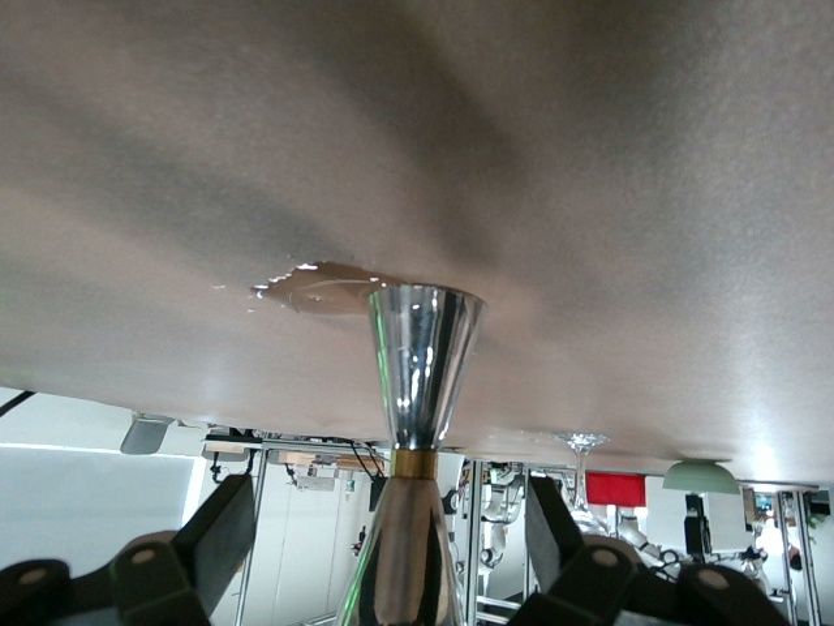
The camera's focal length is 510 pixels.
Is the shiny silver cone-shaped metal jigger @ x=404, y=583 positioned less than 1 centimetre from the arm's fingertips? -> No
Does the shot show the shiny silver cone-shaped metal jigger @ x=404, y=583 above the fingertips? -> No
